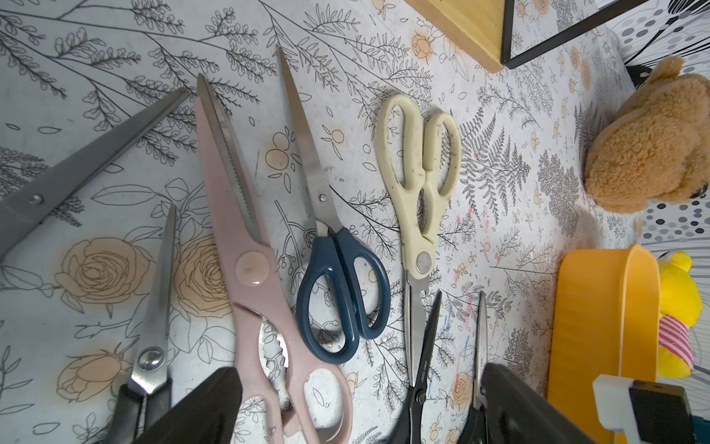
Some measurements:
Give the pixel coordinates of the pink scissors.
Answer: (249, 268)
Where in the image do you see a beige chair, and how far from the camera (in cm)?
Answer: not found
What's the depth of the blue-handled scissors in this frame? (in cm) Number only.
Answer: 15.3
